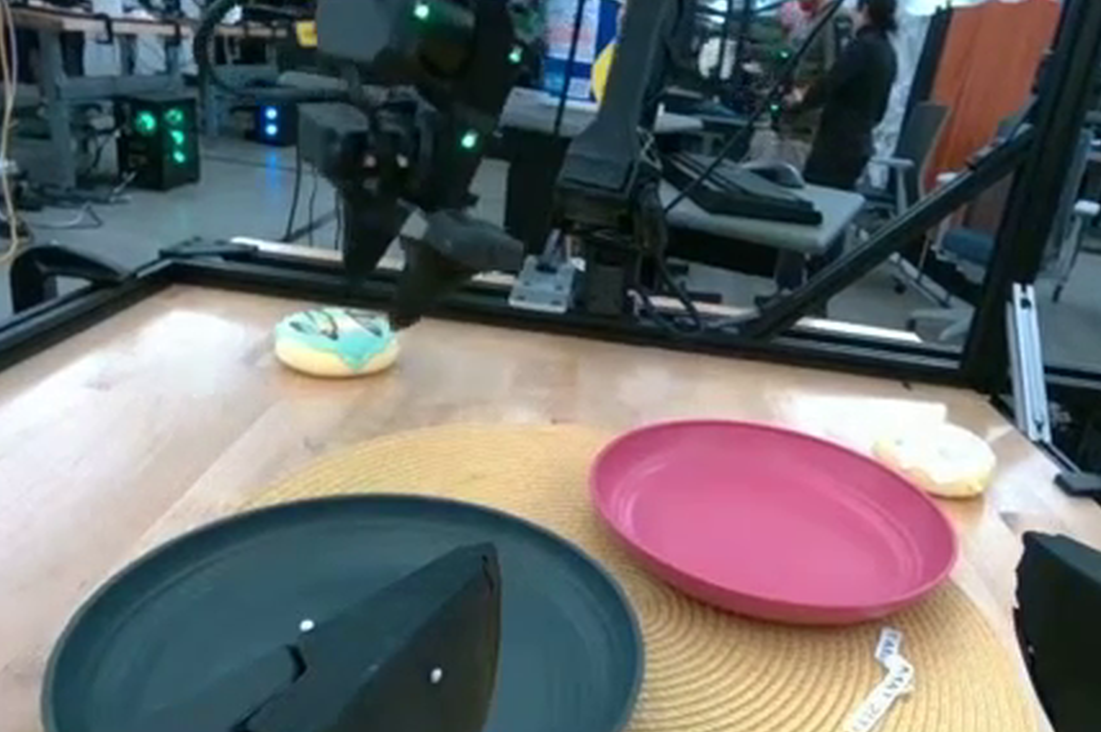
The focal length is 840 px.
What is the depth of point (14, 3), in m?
3.465
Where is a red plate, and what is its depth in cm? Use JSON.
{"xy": [767, 519], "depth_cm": 47.7}
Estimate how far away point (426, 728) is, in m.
0.081
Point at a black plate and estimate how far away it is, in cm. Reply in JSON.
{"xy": [217, 596], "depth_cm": 32.5}
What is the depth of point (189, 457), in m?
0.452
